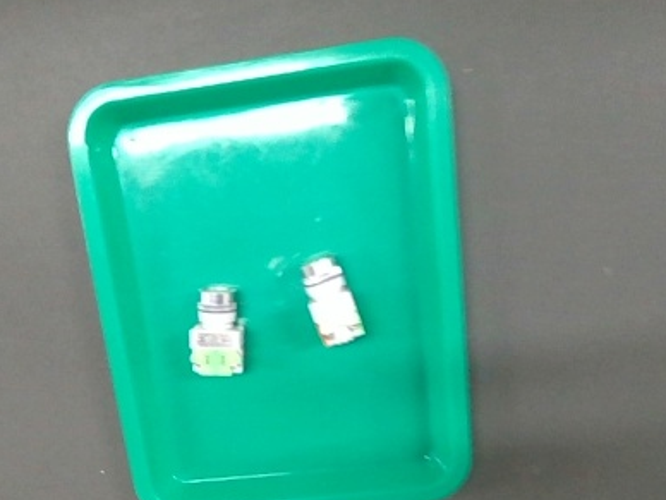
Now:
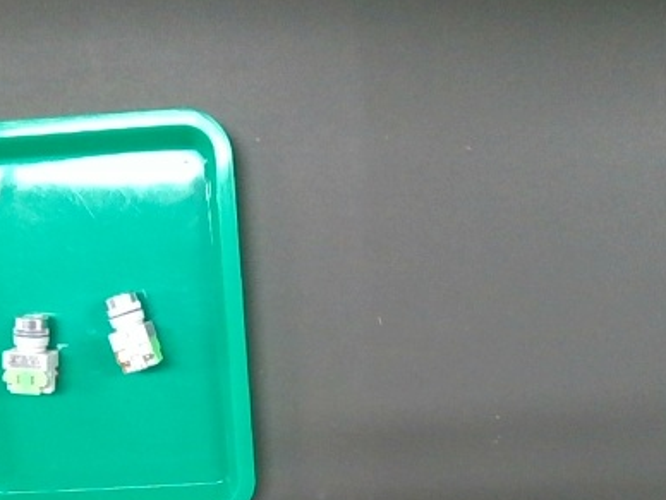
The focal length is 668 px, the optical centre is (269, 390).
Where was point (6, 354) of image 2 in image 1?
[193, 333]
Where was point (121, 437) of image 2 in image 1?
[314, 416]
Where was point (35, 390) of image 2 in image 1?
[226, 371]
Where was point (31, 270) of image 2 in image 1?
[213, 238]
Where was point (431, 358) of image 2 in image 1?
out of view
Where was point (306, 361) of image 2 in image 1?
[523, 321]
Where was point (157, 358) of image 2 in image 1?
[363, 328]
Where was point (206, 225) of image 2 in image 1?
[410, 174]
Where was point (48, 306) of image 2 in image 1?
[233, 277]
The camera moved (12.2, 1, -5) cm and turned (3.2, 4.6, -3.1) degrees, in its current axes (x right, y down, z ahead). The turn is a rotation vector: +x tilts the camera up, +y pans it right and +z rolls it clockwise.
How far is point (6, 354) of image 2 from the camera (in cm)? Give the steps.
In image 1: (193, 333)
Lens distortion: small
Without the rotation = (193, 333) rotated by (-3.2, -4.6, 3.1) degrees = (141, 364)
Disparity in x = 141 - 6 = 135 px
Pixels from centre = 141 - 269 = -128 px
Depth = (focal length × move right - pixels from centre × move ahead) / disparity = (668 × 12.2 - (-128) × (-5)) / 135 = (8149.6 - 640) / 135 = 7509.6 / 135 = 55.6 cm
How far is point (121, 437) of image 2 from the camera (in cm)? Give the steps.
In image 1: (314, 416)
Lens distortion: small
Without the rotation = (314, 416) rotated by (-3.2, -4.6, 3.1) degrees = (258, 454)
Disparity in x = 258 - 121 = 137 px
Pixels from centre = 258 - 269 = -11 px
Depth = (focal length × move right - pixels from centre × move ahead) / disparity = (668 × 12.2 - (-11) × (-5)) / 137 = (8149.6 - 55) / 137 = 8094.6 / 137 = 59.1 cm
